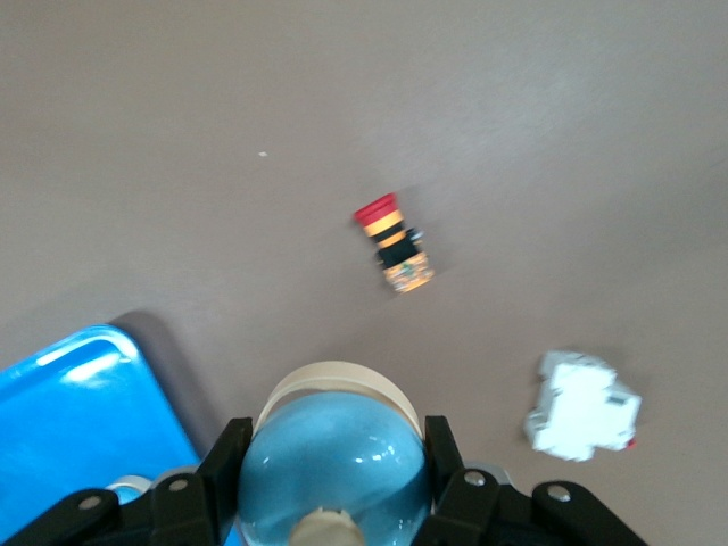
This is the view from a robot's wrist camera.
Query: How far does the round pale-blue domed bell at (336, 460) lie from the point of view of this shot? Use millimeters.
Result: approx. 117 mm
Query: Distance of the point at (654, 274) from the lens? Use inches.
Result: approx. 14.1 in
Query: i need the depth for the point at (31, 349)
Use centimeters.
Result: approx. 43.1 cm
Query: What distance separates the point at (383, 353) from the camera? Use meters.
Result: approx. 0.393 m
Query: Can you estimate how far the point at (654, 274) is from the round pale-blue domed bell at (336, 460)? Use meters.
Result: approx. 0.346 m
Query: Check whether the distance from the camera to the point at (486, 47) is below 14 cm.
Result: no
